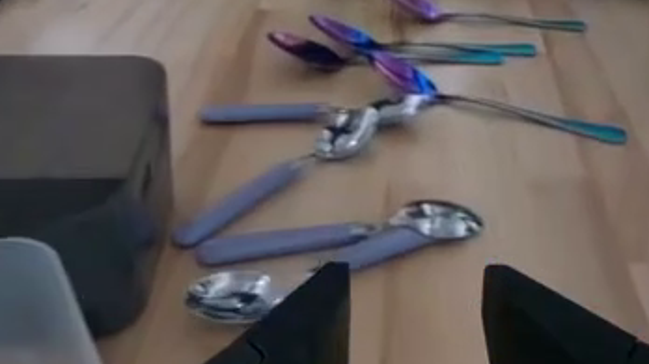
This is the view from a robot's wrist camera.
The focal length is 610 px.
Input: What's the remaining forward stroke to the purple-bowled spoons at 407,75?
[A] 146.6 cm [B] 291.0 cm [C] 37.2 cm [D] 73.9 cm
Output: [C] 37.2 cm
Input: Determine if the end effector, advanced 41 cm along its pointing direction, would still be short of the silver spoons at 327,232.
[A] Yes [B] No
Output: [B] No
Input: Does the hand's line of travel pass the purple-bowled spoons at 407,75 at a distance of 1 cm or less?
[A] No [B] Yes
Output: [A] No
